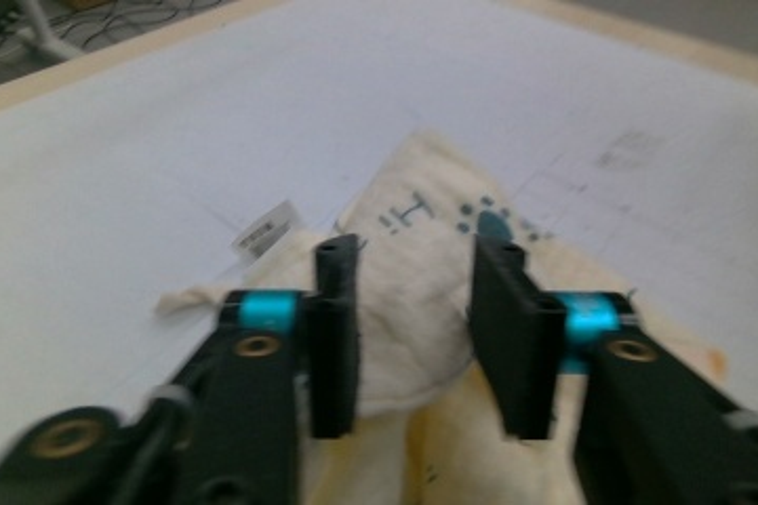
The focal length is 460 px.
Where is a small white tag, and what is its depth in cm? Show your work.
Location: (278, 221)
Edge pixels: (239, 252), (295, 211)
Size in pixels = √((295 - 239)² + (252 - 211)²) = 69 px
Actual size ≈ 3.2 cm
Distance = focal length · actual size / size in pixels = 460 · 3.2 / 69 = 21.3 cm
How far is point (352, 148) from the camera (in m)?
0.253
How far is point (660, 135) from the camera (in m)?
0.273
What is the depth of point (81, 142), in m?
0.249
